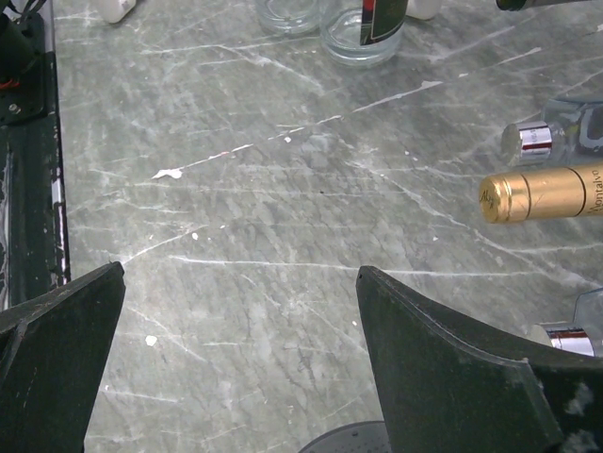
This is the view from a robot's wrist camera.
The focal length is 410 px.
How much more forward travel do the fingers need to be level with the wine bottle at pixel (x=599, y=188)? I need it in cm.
The wine bottle at pixel (x=599, y=188) is 6.8 centimetres ahead.
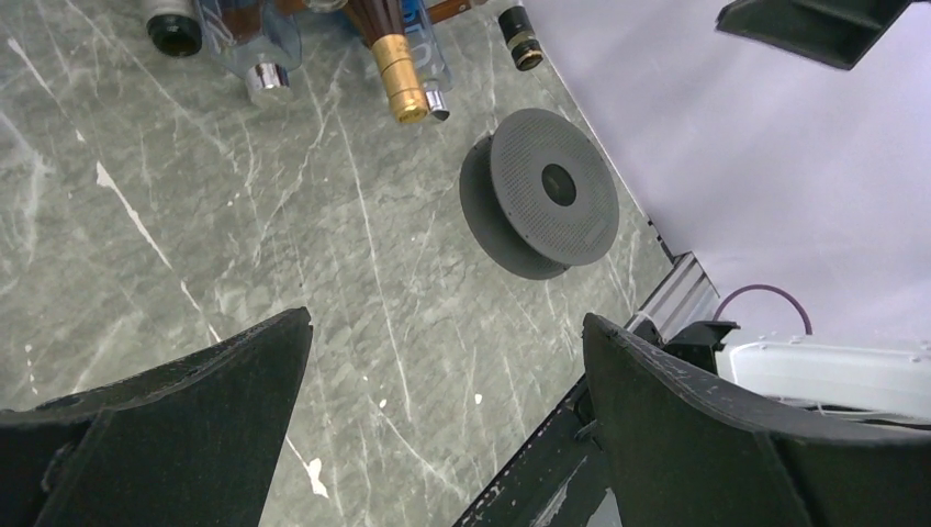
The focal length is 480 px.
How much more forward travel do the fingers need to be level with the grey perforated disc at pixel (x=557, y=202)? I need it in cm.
The grey perforated disc at pixel (x=557, y=202) is 34.0 centimetres ahead.
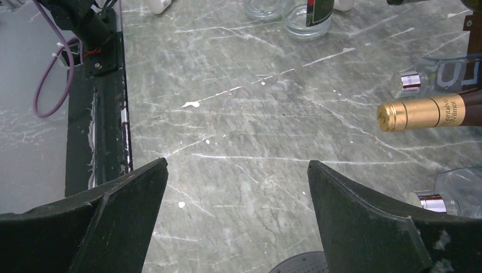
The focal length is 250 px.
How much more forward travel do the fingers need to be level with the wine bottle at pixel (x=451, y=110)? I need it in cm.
The wine bottle at pixel (x=451, y=110) is 7.1 centimetres ahead.
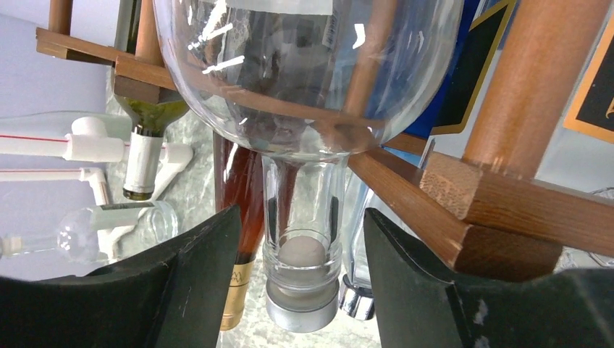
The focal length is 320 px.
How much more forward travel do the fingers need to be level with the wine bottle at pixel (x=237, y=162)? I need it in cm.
The wine bottle at pixel (x=237, y=162) is 5.4 centimetres ahead.
